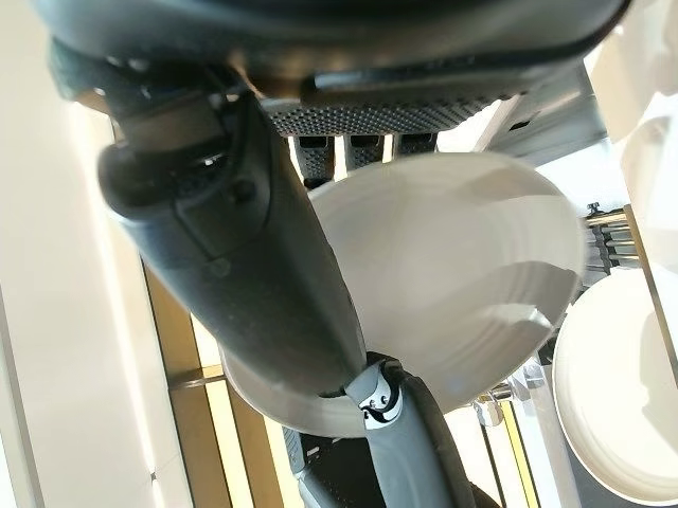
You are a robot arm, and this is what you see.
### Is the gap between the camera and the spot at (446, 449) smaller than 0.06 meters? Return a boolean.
False

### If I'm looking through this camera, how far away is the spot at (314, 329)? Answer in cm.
8.4 centimeters

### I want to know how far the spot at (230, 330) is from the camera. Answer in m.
0.079 meters

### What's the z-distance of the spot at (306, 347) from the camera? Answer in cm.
8.7 centimeters

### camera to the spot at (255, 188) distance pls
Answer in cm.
5.9 centimeters

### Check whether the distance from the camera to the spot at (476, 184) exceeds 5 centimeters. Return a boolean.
True

